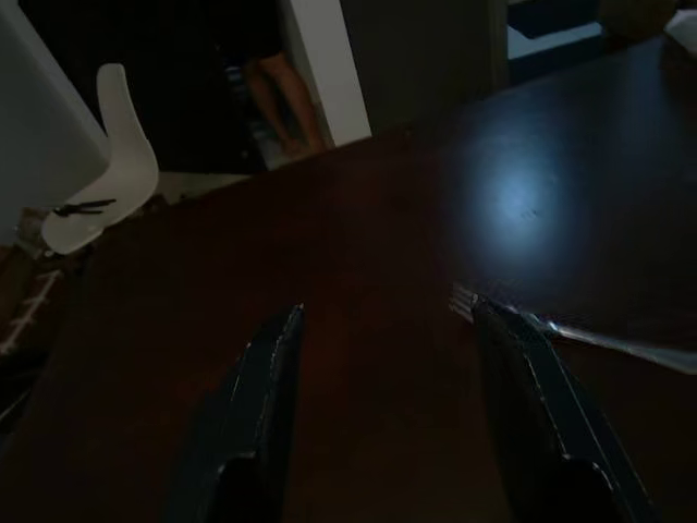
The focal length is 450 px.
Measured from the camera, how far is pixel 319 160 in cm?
52.0

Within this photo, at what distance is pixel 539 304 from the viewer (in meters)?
0.29

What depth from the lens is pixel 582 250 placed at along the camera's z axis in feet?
1.04

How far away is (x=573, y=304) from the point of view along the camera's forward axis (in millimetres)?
283

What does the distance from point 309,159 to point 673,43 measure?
1.396ft

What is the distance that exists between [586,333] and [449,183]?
7.82 inches

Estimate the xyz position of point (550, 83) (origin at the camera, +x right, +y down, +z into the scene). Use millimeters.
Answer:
(230, -204, 511)

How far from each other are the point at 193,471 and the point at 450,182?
387mm

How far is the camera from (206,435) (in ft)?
0.23

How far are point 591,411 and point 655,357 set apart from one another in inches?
8.45

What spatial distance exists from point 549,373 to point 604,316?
0.23m

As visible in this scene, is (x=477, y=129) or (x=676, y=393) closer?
(x=676, y=393)

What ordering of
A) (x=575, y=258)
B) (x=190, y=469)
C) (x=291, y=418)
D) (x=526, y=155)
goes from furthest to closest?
(x=526, y=155), (x=575, y=258), (x=291, y=418), (x=190, y=469)

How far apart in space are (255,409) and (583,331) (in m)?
0.25

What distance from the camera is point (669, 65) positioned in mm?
463

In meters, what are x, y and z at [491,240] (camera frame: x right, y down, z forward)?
(0.110, -0.016, 0.347)

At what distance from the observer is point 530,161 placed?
41.4cm

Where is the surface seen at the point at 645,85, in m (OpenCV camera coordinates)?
(0.301, -0.179, 0.453)

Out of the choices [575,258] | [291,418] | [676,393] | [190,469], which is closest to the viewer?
[190,469]

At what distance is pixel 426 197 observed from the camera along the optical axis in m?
0.41

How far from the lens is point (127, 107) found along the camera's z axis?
1.18 meters

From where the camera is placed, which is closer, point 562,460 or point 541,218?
point 562,460

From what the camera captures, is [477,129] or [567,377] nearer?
[567,377]
